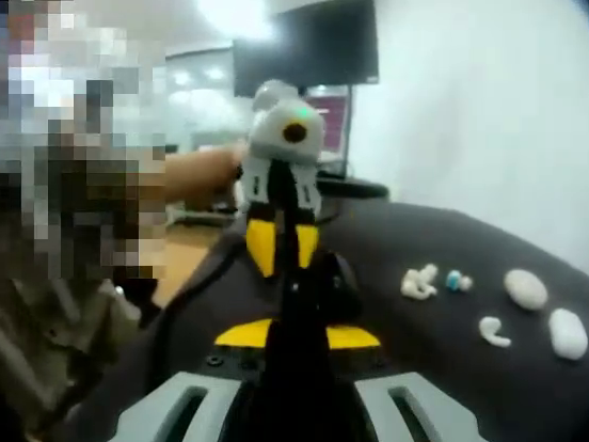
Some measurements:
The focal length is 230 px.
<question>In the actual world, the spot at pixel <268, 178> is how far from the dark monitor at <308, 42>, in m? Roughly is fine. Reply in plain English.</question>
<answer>Between the spot at pixel <268, 178> and the dark monitor at <308, 42>, the distance is 0.72 m.</answer>
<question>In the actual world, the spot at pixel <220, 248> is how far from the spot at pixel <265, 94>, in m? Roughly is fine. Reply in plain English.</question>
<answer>Between the spot at pixel <220, 248> and the spot at pixel <265, 94>, the distance is 0.18 m.</answer>
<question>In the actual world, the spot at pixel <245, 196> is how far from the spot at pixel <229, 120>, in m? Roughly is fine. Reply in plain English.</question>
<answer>Between the spot at pixel <245, 196> and the spot at pixel <229, 120>, the distance is 2.64 m.</answer>
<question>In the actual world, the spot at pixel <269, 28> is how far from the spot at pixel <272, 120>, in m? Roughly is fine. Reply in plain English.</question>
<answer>Between the spot at pixel <269, 28> and the spot at pixel <272, 120>, the distance is 0.85 m.</answer>
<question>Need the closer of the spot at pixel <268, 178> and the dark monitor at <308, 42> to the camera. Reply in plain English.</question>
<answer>Between the dark monitor at <308, 42> and the spot at pixel <268, 178>, the nearer to the camera turns out to be the spot at pixel <268, 178>.</answer>
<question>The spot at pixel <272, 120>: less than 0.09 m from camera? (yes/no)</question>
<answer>no</answer>
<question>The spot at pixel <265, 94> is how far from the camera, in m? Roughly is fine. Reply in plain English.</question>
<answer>The spot at pixel <265, 94> sits 0.20 m from the camera.</answer>
